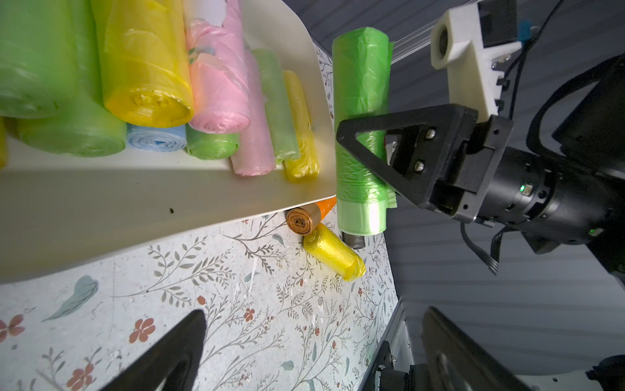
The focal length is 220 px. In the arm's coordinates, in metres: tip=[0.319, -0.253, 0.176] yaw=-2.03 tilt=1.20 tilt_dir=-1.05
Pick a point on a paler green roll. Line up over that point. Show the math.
Paler green roll: pixel (85, 132)
Where the gripper would land: (153, 310)
Offset right in the image ≈ -0.080 m
Offset up in the image ≈ 0.093 m
Image right, in the arm's axes = (cos(yaw), sin(yaw)) = (cos(-2.03), sin(-2.03)) = (-0.443, -0.896)
Image up, in the arm's axes = (-sin(yaw), cos(yaw)) = (0.896, -0.443)
Move = offset right × image right + offset up × image up = -0.080 × (-0.443, -0.896) + 0.093 × (0.896, -0.443) = (0.119, 0.030) m
Goal = tip + move = (0.319, -0.253) + (0.119, 0.030) = (0.438, -0.223) m
Distance to move = √(0.119² + 0.030²) = 0.123 m
Already lined up (within 0.02 m)? 0.123 ≥ 0.02, so no
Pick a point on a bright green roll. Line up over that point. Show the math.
Bright green roll: pixel (272, 79)
Where the gripper would land: (153, 310)
Offset right in the image ≈ 0.051 m
Offset up in the image ≈ 0.255 m
Image right, in the arm's axes = (cos(yaw), sin(yaw)) = (cos(-2.03), sin(-2.03)) = (-0.443, -0.896)
Image up, in the arm's axes = (-sin(yaw), cos(yaw)) = (0.896, -0.443)
Move = offset right × image right + offset up × image up = 0.051 × (-0.443, -0.896) + 0.255 × (0.896, -0.443) = (0.206, -0.159) m
Goal = tip + move = (0.319, -0.253) + (0.206, -0.159) = (0.525, -0.412) m
Distance to move = √(0.206² + (-0.159)²) = 0.260 m
Already lined up (within 0.02 m)? 0.260 ≥ 0.02, so no
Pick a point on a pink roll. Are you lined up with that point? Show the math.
Pink roll: pixel (252, 159)
Where the gripper would land: (153, 310)
Offset right in the image ≈ 0.045 m
Offset up in the image ≈ 0.142 m
Image right, in the arm's axes = (cos(yaw), sin(yaw)) = (cos(-2.03), sin(-2.03)) = (-0.443, -0.896)
Image up, in the arm's axes = (-sin(yaw), cos(yaw)) = (0.896, -0.443)
Move = offset right × image right + offset up × image up = 0.045 × (-0.443, -0.896) + 0.142 × (0.896, -0.443) = (0.107, -0.103) m
Goal = tip + move = (0.319, -0.253) + (0.107, -0.103) = (0.426, -0.356) m
Distance to move = √(0.107² + (-0.103)²) = 0.149 m
Lined up (within 0.02 m)? 0.149 ≥ 0.02, so no
